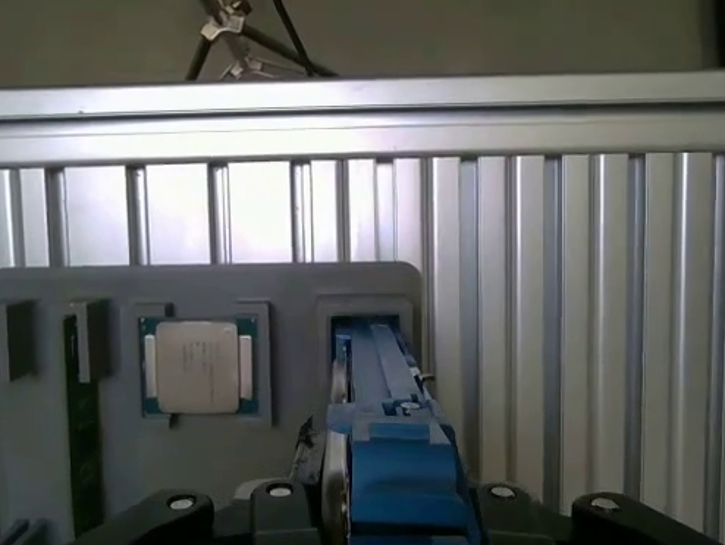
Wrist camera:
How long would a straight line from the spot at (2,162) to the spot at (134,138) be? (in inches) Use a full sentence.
The distance of the spot at (2,162) from the spot at (134,138) is about 2.6 inches.
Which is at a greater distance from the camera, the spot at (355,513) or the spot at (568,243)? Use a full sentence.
Seen from the camera, of the spot at (355,513) and the spot at (568,243) the further one is the spot at (568,243).
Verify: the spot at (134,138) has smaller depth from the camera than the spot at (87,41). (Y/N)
Y
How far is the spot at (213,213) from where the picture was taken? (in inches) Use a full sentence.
The estimated depth of the spot at (213,213) from the camera is 10.9 inches.
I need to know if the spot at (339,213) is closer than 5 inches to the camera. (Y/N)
N
